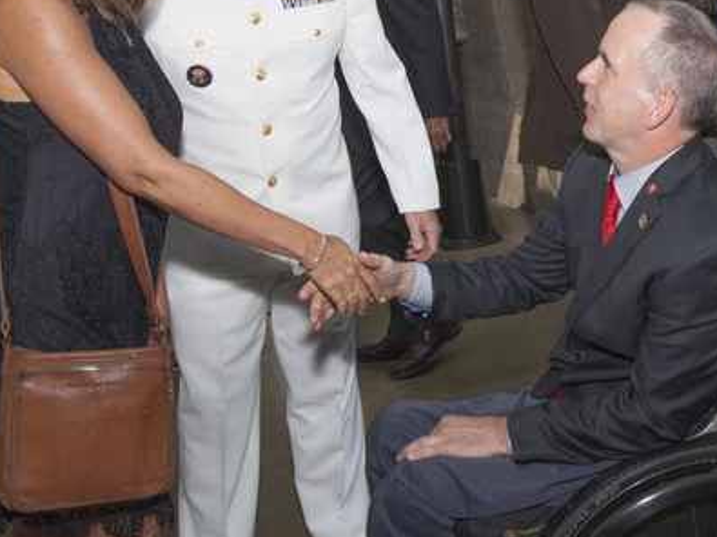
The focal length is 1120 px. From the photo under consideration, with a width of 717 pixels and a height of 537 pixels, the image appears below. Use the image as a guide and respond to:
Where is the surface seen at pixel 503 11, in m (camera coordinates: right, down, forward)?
(0.78, -1.37, 5.96)

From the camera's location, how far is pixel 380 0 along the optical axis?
3574 mm

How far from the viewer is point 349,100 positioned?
135 inches

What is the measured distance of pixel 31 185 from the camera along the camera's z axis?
1.58m

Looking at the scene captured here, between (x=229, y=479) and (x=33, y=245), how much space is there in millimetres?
906

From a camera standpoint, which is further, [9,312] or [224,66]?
[224,66]

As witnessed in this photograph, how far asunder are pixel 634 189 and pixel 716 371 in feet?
1.07

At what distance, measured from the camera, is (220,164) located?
216cm

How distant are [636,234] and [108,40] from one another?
832mm

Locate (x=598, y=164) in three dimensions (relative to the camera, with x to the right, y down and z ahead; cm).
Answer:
(40, -17, 186)

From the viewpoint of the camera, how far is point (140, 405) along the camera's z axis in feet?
5.20

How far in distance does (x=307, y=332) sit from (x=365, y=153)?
4.09 ft

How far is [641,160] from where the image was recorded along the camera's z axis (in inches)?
68.7

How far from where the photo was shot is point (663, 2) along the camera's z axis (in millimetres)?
1765

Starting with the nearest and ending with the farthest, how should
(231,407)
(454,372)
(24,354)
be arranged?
1. (24,354)
2. (231,407)
3. (454,372)

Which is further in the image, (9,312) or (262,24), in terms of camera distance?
(262,24)

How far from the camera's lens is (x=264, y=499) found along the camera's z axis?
3015 mm

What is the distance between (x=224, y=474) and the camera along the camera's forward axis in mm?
2306

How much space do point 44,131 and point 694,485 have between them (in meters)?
1.02

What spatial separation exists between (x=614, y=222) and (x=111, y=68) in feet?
2.71

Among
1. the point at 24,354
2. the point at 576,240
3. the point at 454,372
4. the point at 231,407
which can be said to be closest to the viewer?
the point at 24,354

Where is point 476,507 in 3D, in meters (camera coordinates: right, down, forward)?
(0.18, 0.35, 1.64)

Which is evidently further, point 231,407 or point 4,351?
point 231,407
